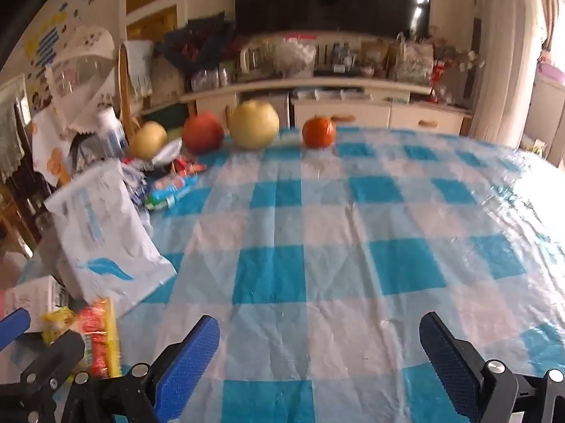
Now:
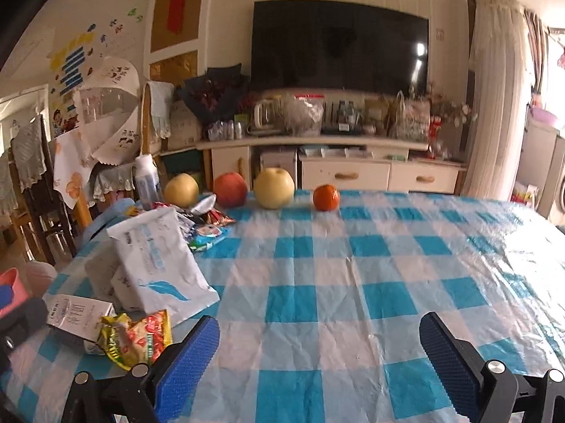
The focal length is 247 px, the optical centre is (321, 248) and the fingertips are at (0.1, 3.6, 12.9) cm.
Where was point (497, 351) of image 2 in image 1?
[540, 339]
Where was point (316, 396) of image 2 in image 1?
[304, 420]
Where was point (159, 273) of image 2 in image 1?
[99, 247]
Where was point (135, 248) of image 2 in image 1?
[72, 219]
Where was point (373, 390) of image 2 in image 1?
[388, 408]
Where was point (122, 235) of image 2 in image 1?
[59, 205]
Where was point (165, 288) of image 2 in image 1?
[105, 266]
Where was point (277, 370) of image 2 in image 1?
[248, 381]
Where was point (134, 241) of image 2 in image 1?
[71, 211]
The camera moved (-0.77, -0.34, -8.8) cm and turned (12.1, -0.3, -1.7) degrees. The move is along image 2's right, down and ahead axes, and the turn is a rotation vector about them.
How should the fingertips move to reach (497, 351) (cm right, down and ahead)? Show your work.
In image 1: (540, 339)
Lens distortion: too large to triangulate
Depth by eye ≈ 20.4 cm
Right of the camera ≈ 19.5 cm
Down from the camera ≈ 11.5 cm
Offset = (right, down, depth) − fingertips = (19.5, 11.5, 20.4) − (0.1, 3.6, 12.9) = (19.4, 7.9, 7.5) cm
Between the fingers? no
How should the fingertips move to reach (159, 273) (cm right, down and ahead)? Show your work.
In image 1: (99, 247)
Lens distortion: too large to triangulate
Depth by eye ≈ 23.1 cm
Right of the camera ≈ -18.0 cm
Down from the camera ≈ 2.8 cm
Offset = (right, down, depth) − fingertips = (-18.0, 2.8, 23.1) − (0.1, 3.6, 12.9) = (-18.1, -0.8, 10.2) cm
Between the fingers? no
